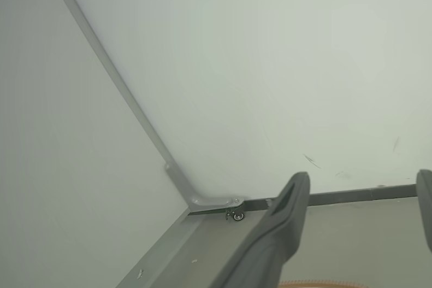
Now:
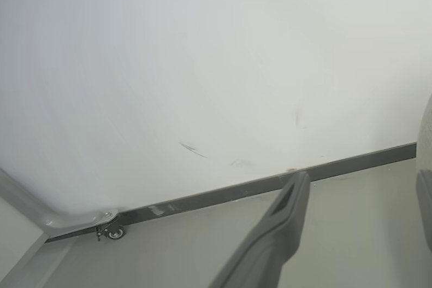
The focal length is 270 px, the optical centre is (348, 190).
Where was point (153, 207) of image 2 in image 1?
[268, 200]
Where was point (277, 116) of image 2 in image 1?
[382, 142]
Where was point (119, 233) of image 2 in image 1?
[240, 216]
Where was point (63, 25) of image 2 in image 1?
[246, 64]
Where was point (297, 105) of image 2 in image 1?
[400, 135]
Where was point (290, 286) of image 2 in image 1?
[377, 277]
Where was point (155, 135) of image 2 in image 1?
[287, 147]
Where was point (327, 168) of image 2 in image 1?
[412, 188]
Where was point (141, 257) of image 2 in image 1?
hidden
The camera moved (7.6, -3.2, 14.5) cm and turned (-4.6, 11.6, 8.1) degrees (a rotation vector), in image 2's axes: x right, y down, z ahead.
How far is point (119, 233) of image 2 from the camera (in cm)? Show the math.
Same point in image 1: (240, 216)
Lens distortion: too large to triangulate
Estimated depth ≈ 73.0 cm
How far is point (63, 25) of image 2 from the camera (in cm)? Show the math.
Same point in image 1: (246, 64)
Lens distortion: too large to triangulate
Estimated depth ≈ 45.4 cm
